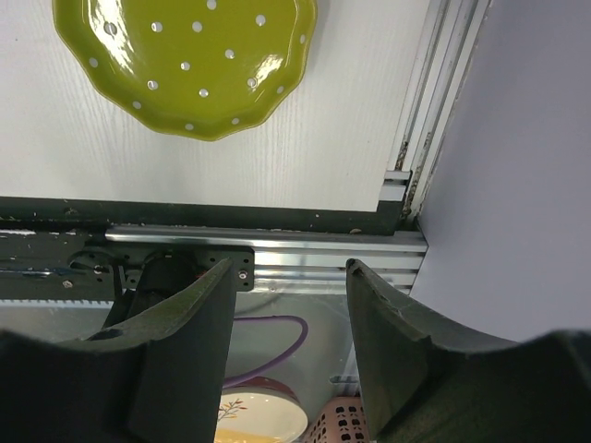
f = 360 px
- the green dotted plate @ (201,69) offset from the fingertips along pointing direction: 8.4 in
- TCP lateral offset to the green dotted plate: 3.0 in left
